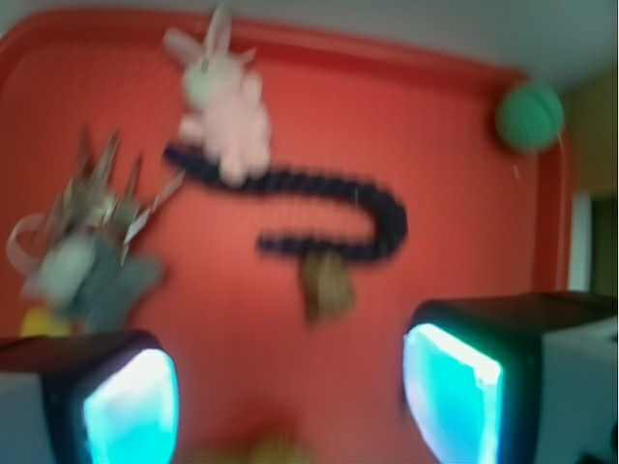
Straight-line distance, the bunny at column 224, row 98 to the rock at column 327, row 285?
(A) 22.3 centimeters
(B) 43.9 centimeters
(C) 11.4 centimeters
(C)
Please tell me whether the spot at pixel column 81, row 66 or the plush at column 92, row 275 is farther from the camera.
(A) the spot at pixel column 81, row 66
(B) the plush at column 92, row 275
(A)
Distance of the ball at column 531, row 115 from the lens?
(A) 18.1 centimeters
(B) 10.8 centimeters
(C) 6.4 centimeters
(A)
